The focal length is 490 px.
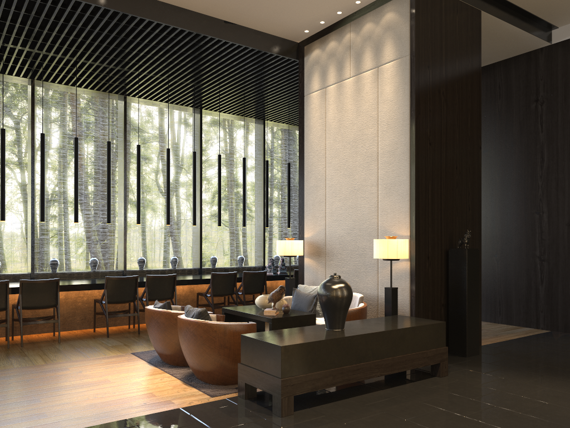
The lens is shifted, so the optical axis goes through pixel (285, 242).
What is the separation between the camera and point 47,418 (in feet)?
11.8

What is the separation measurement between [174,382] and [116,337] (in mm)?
2496

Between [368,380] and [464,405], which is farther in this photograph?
[368,380]

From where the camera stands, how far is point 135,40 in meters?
6.48

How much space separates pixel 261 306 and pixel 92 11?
160 inches

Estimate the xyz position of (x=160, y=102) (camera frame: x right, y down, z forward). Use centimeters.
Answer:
(-235, -264, 929)

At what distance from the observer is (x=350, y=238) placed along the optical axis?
6.28 meters

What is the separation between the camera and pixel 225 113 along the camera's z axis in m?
10.1

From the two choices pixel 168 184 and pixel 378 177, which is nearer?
pixel 378 177

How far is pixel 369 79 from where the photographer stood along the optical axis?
602 centimetres

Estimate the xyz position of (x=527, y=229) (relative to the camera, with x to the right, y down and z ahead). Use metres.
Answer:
(3.69, -0.20, 7.47)

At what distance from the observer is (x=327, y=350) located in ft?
12.7

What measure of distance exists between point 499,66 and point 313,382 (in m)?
6.50

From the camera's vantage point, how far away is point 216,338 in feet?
14.0

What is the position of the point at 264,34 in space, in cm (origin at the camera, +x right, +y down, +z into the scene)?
(-29, -288, 679)

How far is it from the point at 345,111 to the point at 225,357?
363cm

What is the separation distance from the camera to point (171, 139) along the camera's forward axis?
75.8ft

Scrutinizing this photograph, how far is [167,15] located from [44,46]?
6.50ft

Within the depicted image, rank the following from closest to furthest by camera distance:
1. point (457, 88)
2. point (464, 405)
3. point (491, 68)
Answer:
point (464, 405), point (457, 88), point (491, 68)

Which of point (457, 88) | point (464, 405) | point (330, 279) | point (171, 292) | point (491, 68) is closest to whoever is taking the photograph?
point (464, 405)

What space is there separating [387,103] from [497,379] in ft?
10.6

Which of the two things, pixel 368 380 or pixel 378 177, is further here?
pixel 378 177

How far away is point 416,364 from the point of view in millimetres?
4450
